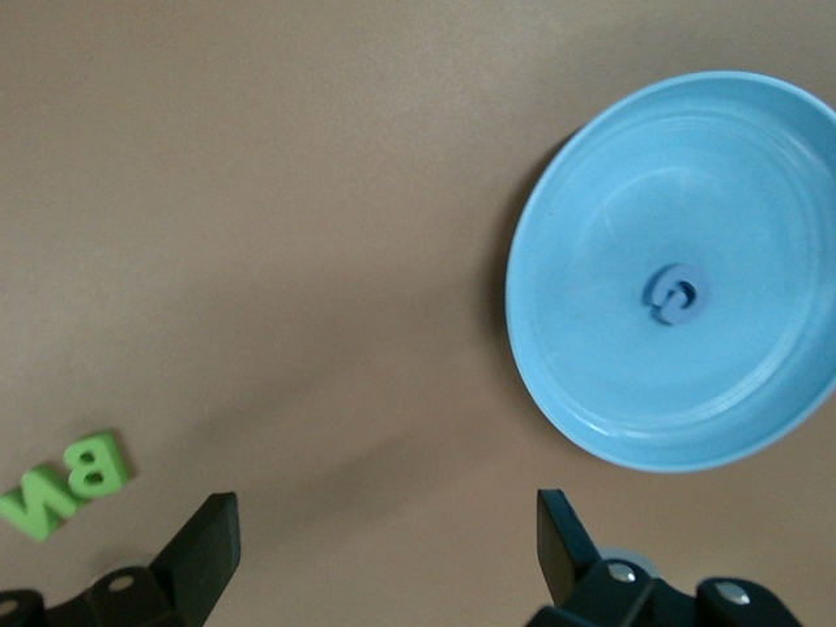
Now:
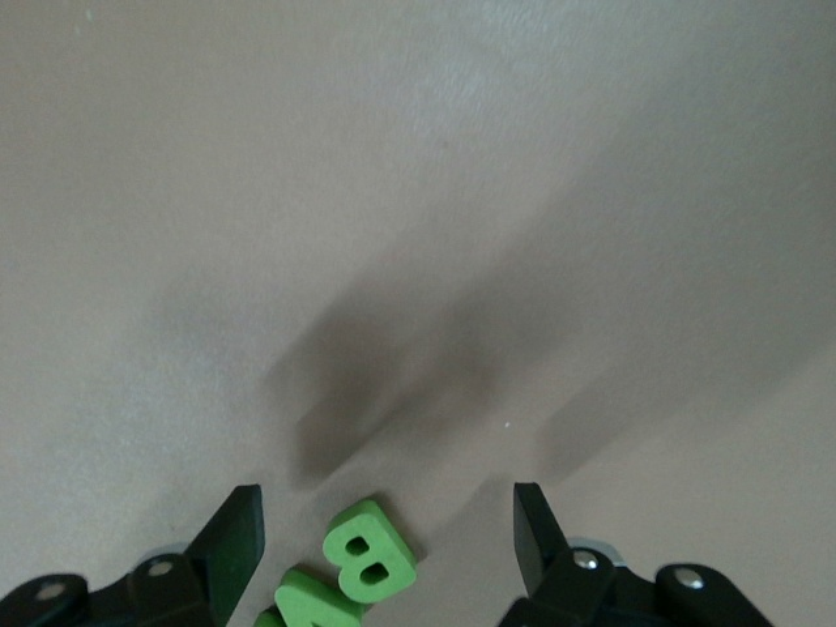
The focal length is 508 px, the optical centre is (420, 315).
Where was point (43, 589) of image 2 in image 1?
on the gripper
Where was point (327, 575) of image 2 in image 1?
[63, 474]
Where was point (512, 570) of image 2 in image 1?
[189, 499]
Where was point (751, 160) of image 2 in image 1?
[380, 297]
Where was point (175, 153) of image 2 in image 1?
[31, 185]
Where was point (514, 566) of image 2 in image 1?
[190, 497]
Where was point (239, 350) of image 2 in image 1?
[42, 315]
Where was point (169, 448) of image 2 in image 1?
out of view
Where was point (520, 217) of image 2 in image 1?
[239, 288]
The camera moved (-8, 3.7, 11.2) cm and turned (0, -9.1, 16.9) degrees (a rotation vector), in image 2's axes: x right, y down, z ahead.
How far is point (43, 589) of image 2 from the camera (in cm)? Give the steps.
Match in image 1: it moves with the camera, so can't triangulate
Estimated depth ≈ 9.8 cm
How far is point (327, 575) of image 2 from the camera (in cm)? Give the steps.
Match in image 1: (63, 474)
Lens distortion: small
With the camera's turn undone = (63, 474) rotated by (0, 9.1, -16.9) degrees = (226, 539)
Disparity in x = 226 - 327 = -101 px
Pixels from centre = 226 - 420 = -194 px
Depth = (focal length · move right - pixels from centre · move ahead) / disparity = (508 · (-8) - (-194) · 11.2) / (-101) = (-4064 - (-2172.8)) / (-101) = -1891.2 / (-101) = 18.7 cm
